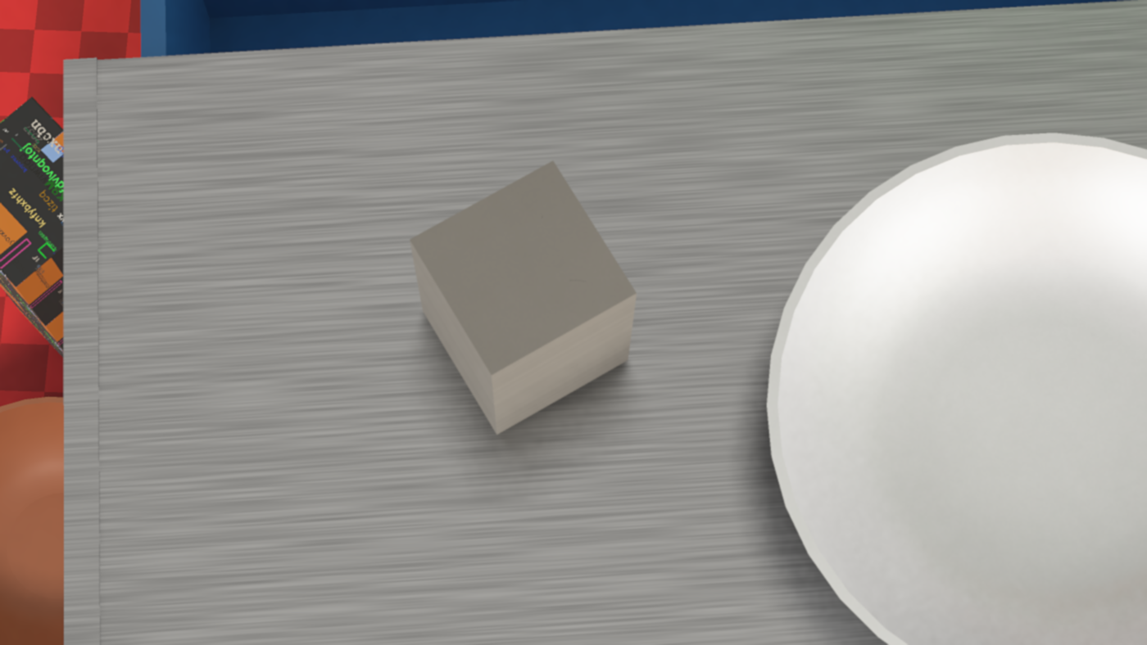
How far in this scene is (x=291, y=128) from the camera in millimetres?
658

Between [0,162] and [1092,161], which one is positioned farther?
[0,162]

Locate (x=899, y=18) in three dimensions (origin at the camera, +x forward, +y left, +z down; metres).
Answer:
(0.671, -0.099, -0.093)

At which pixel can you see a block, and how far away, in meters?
(524, 296), 0.576 meters

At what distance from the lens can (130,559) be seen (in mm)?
620

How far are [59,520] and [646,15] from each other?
0.541 meters

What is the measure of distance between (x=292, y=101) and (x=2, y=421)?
583 millimetres

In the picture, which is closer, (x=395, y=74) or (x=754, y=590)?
(x=754, y=590)

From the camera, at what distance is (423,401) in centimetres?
63.4

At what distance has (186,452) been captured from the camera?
62.9cm

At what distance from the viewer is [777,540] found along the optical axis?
0.624 metres

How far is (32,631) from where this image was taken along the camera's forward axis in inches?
46.42

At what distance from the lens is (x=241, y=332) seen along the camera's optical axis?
0.640 meters

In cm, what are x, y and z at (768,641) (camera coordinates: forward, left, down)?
(61.5, -5.5, 8.9)

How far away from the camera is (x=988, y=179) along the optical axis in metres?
0.631

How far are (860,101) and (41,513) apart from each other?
685 millimetres

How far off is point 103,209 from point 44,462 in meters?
0.589
